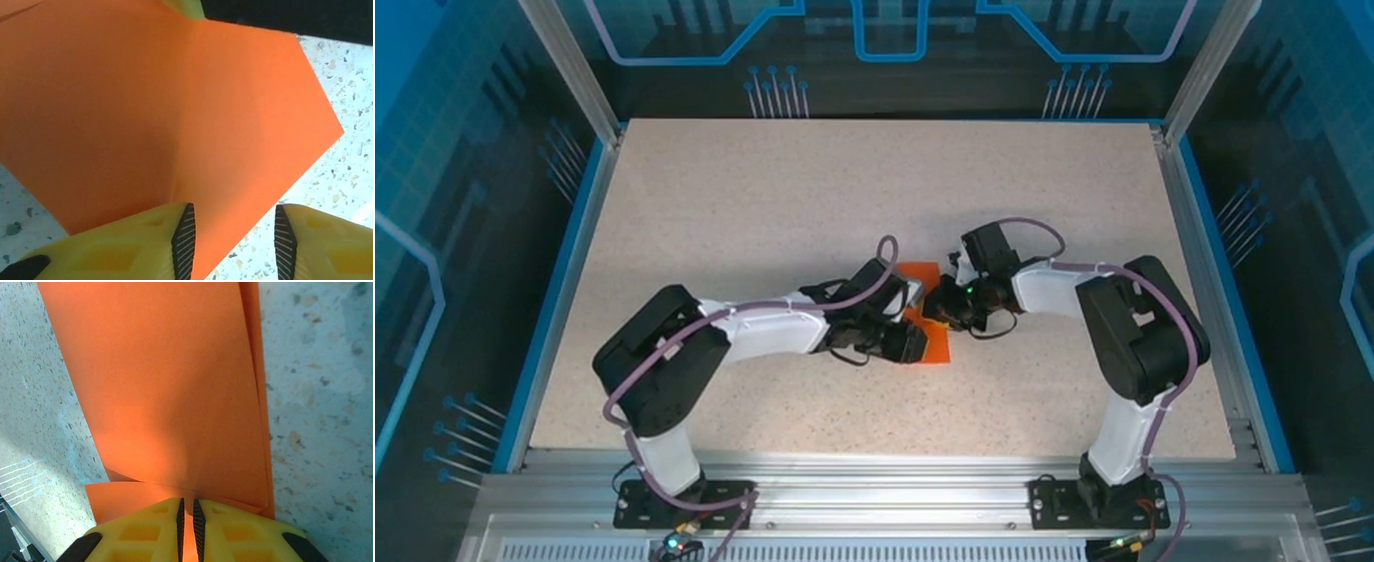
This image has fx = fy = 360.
Which way is the flat sheet seen at (167, 99), left or right of the gripper jaws? -> left
The flat sheet seen at (167, 99): still ahead of the fingertips after they advance 67 millimetres in the direction they face? -> nope
Teleop question: on the wrist feed, do I drive up or down to aim at the flat sheet seen at (167, 99)? -> up
